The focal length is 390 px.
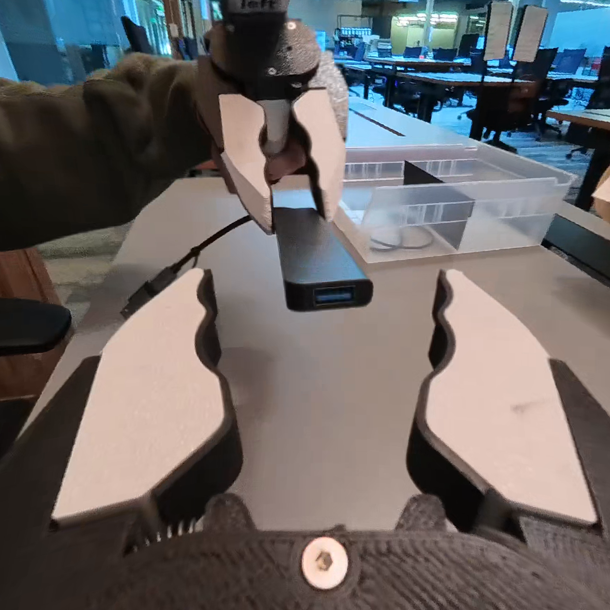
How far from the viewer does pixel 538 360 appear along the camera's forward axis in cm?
8.6

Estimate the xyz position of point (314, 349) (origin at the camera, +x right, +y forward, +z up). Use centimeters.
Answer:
(1.0, 35.2, -4.0)

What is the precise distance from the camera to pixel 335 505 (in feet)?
0.768

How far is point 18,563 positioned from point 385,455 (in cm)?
23.4

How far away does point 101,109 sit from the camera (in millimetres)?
310

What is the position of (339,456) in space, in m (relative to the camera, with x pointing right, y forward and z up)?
(0.024, 0.261, -0.101)

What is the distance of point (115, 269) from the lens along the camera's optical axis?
477mm

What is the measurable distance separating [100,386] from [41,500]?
0.078 ft

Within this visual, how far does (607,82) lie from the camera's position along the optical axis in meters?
3.456

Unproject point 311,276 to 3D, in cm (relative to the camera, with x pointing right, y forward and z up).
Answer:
(0.3, 13.1, 1.0)

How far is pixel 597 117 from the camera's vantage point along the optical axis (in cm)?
173.5

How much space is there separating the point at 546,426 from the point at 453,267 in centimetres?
44.2

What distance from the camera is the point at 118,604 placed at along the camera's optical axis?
49 mm

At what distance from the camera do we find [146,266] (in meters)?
0.483

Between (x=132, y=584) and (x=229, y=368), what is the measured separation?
0.939 feet

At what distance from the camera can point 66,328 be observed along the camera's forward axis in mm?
429
